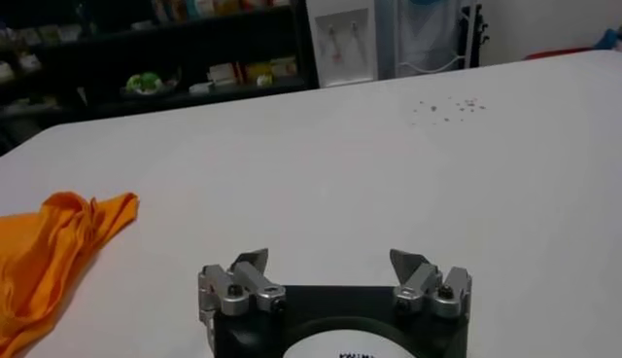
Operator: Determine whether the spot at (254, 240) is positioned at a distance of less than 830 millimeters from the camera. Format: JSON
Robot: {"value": true}
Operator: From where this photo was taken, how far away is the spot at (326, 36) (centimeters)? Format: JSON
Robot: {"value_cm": 149.8}
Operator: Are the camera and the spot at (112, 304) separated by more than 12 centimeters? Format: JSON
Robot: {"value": true}
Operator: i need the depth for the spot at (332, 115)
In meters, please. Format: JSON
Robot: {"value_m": 0.547}
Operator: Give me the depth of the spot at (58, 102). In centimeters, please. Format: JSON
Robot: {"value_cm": 216.3}
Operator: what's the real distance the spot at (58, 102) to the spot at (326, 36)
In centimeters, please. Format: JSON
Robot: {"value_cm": 193.2}
